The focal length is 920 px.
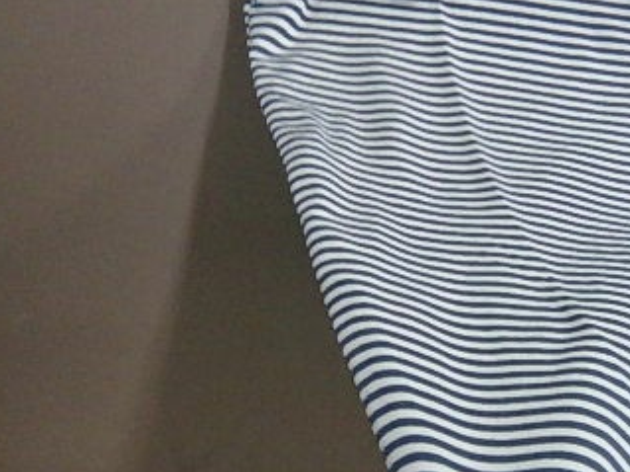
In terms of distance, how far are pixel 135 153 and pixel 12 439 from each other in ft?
0.421

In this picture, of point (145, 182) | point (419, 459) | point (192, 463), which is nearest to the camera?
point (419, 459)

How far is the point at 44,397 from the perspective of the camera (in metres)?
0.380

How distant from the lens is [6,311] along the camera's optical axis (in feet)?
1.272

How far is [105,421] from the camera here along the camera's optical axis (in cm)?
38.0

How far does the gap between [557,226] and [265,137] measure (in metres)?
0.138

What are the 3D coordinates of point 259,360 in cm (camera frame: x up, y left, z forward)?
(-5.3, 2.3, 39.0)

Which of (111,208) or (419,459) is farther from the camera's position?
(111,208)

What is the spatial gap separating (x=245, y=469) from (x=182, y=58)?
17.9cm

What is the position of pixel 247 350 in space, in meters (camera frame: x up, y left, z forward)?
(-0.048, 0.028, 0.391)

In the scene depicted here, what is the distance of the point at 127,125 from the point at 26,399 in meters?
0.122

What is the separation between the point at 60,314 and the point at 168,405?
58 millimetres

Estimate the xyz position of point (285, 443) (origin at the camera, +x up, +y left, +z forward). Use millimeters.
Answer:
(-87, 13, 384)

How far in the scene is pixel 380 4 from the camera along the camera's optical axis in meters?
0.396

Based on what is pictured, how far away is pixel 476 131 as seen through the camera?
14.76 inches

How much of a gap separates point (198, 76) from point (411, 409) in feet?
0.718

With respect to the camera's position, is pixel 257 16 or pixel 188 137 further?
pixel 188 137

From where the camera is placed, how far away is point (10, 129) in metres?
0.405

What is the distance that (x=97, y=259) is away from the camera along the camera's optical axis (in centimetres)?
39.9

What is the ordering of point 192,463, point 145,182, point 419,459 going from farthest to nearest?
point 145,182 > point 192,463 > point 419,459

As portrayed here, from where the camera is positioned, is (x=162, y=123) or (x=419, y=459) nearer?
(x=419, y=459)

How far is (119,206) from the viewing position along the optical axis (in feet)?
1.326

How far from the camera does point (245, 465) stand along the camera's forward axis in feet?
1.250
